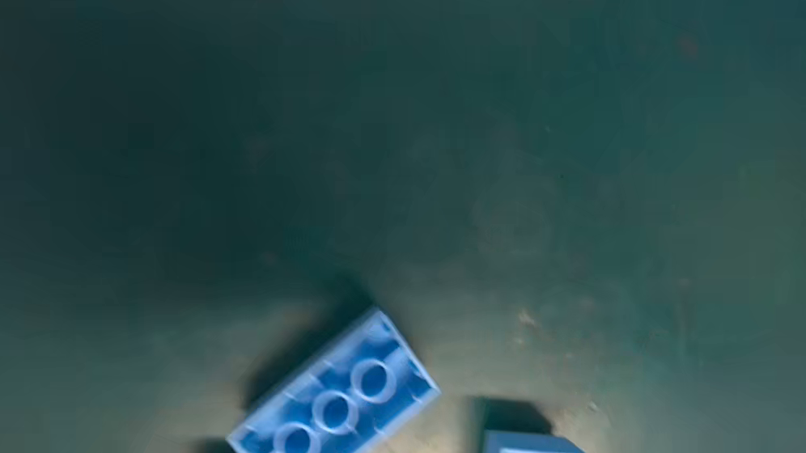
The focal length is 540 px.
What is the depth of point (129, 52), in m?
0.19
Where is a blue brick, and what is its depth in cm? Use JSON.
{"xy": [362, 387], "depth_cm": 18.6}
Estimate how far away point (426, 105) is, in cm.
20.2
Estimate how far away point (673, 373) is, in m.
0.22
